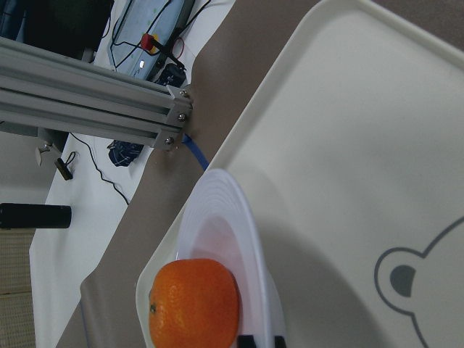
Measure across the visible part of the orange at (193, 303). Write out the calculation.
True size ≈ 5.0 cm
Edge pixels: (149, 303), (238, 303)
Size in the image = 238 − 149 = 89 px
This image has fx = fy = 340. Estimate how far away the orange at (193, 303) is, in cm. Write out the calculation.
Depth = focal length × true size ÷ size in the image = 340 × 5.0 ÷ 89 = 19.1 cm
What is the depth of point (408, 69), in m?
0.196
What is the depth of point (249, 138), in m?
0.294
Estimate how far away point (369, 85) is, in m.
0.214
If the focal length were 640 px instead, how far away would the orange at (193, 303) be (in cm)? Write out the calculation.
Depth = focal length × true size ÷ size in the image = 640 × 5.0 ÷ 89 = 36.0 cm
